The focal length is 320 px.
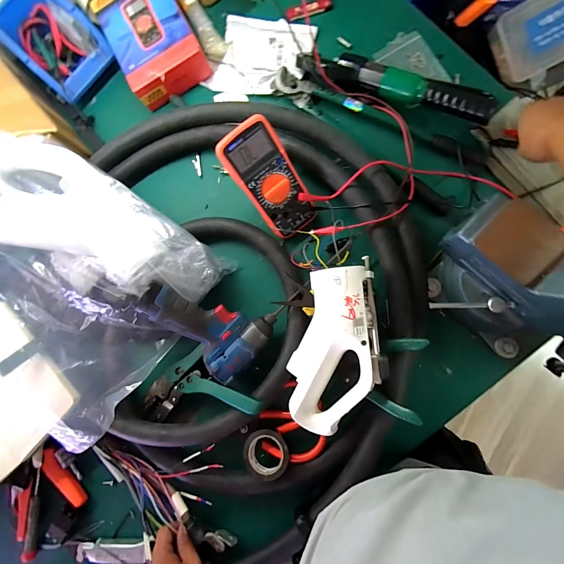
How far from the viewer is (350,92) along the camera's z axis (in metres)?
0.509

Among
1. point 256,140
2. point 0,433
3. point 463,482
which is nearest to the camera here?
point 463,482

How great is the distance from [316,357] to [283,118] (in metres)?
0.363

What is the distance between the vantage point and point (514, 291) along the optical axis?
1.267 ft

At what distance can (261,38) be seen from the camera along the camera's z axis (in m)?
0.552

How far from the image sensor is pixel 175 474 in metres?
0.478

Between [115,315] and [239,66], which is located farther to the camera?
[239,66]

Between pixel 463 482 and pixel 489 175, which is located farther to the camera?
pixel 489 175

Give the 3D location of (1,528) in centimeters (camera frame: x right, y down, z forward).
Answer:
(-47.9, 42.2, 52.8)

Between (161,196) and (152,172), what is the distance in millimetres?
41

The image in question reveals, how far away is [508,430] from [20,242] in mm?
1533

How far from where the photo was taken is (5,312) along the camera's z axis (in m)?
0.480

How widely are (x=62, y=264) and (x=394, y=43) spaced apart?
0.625 meters

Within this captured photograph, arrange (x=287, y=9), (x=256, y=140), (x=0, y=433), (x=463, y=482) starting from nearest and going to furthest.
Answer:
(x=463, y=482)
(x=256, y=140)
(x=0, y=433)
(x=287, y=9)

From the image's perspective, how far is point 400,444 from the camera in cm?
45.3

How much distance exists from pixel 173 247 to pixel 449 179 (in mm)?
440

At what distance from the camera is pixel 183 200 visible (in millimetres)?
551

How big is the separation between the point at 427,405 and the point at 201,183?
1.678 feet

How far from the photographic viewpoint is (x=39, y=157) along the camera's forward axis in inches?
17.52

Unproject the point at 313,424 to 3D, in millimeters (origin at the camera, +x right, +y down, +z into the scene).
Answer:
(42, 194, 428)

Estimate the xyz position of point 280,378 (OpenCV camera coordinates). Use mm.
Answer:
(-2, 146, 476)

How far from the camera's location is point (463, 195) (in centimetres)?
49.5

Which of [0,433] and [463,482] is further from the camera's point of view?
[0,433]
